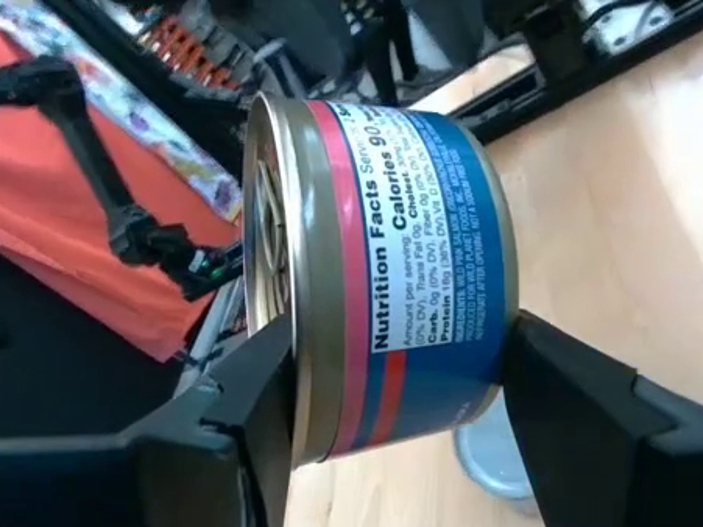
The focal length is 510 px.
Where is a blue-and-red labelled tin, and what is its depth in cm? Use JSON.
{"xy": [379, 247], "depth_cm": 8.6}
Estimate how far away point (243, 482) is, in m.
0.067
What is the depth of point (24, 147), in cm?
203.5
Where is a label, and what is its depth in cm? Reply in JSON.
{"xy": [424, 297], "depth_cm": 8.7}
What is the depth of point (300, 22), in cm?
18.6
